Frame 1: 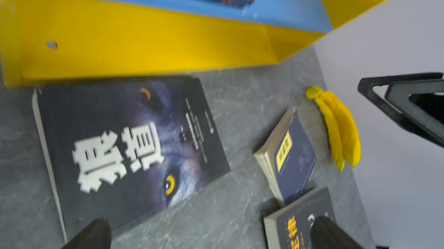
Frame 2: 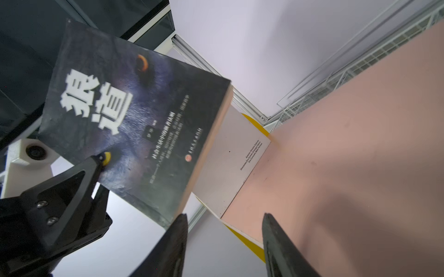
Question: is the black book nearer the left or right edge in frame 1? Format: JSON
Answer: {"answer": "left"}

